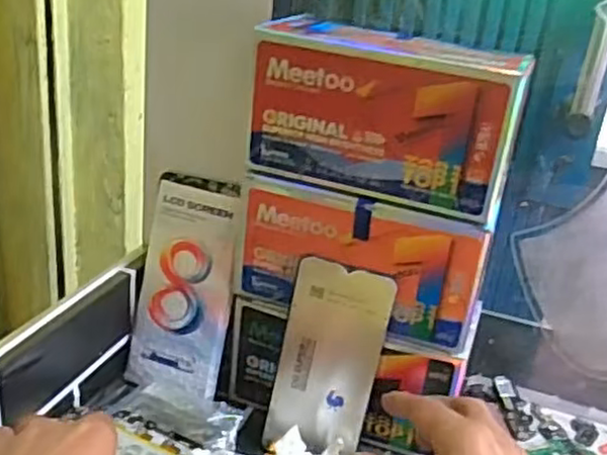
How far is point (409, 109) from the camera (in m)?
0.45
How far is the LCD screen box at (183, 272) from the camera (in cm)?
55.6
